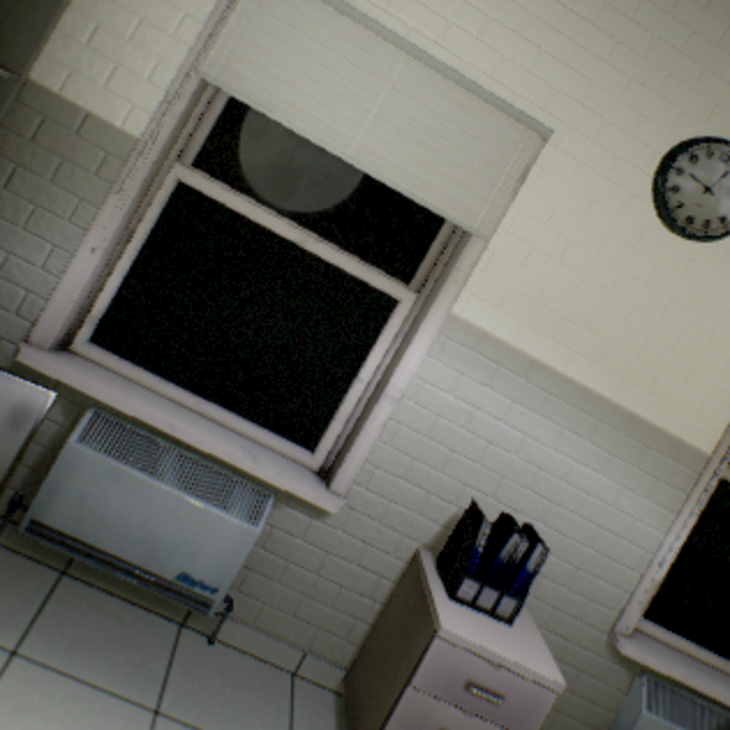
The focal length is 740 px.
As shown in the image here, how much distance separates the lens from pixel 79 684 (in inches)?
106

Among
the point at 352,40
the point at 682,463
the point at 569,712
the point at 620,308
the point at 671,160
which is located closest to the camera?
the point at 352,40

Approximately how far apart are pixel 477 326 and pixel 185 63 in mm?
1524

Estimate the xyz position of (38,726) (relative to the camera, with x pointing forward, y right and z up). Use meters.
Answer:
(2.46, -0.95, -1.03)

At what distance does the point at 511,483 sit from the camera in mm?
3198

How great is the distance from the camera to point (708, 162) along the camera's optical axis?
2.86 metres

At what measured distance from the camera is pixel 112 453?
2.92m

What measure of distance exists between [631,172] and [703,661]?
7.58 feet

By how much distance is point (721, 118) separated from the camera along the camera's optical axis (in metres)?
2.87

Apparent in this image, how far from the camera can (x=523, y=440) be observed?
3.15 meters

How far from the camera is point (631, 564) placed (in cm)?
334

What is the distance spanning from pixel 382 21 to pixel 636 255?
1411 millimetres

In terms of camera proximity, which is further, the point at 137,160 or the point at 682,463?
the point at 682,463

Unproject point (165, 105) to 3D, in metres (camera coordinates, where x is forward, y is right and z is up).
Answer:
(2.68, -0.74, 0.98)

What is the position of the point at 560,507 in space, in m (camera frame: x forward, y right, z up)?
(3.24, 0.84, -0.58)

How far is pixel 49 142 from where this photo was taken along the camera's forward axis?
271cm

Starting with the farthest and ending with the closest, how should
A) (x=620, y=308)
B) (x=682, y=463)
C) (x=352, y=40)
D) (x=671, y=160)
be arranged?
(x=682, y=463)
(x=620, y=308)
(x=671, y=160)
(x=352, y=40)

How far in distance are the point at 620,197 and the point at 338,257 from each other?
1.19 metres

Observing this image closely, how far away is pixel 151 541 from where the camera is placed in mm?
2995

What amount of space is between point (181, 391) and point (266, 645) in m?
1.08

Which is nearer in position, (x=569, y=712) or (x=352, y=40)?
(x=352, y=40)

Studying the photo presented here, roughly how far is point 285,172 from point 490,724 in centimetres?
216

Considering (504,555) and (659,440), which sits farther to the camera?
(659,440)
